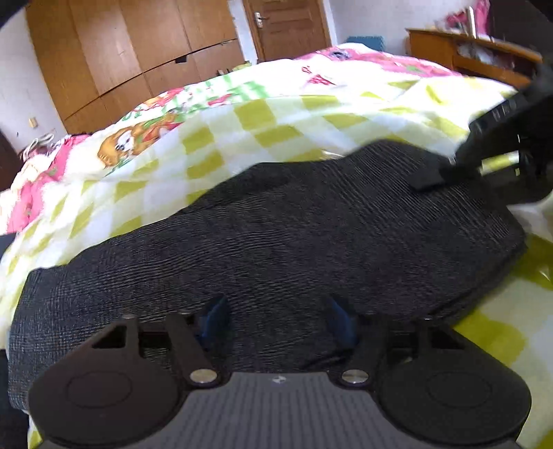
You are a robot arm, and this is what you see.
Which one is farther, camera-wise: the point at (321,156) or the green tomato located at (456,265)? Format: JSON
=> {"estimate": null}
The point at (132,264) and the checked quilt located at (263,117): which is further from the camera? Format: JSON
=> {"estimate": "checked quilt located at (263,117)"}
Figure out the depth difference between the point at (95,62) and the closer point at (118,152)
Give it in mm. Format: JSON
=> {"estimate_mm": 725}
